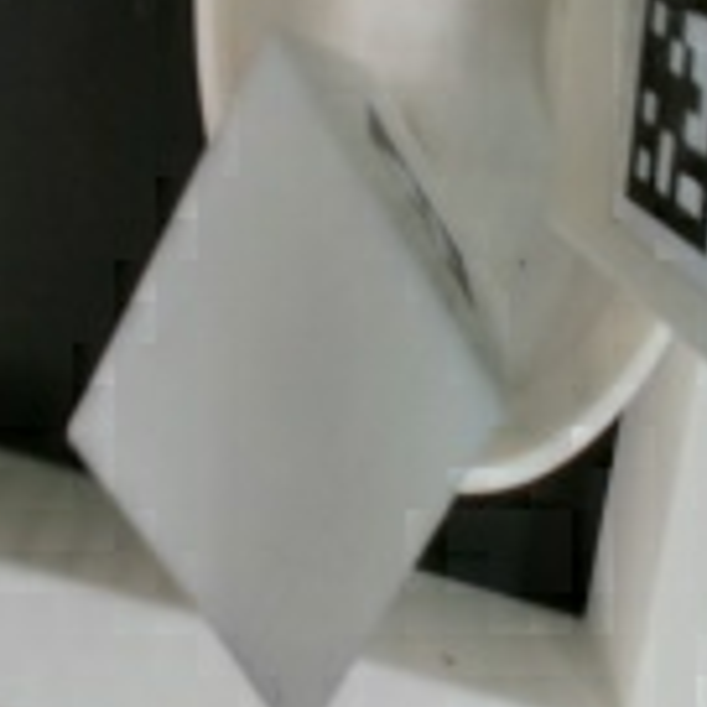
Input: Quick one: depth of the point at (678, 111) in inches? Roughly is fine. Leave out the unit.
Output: 5
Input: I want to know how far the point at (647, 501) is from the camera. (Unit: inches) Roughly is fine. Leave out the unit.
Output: 7
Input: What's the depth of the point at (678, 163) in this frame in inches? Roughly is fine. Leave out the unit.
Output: 5
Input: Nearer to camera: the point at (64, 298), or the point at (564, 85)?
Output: point at (564, 85)
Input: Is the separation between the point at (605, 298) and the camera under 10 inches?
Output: yes
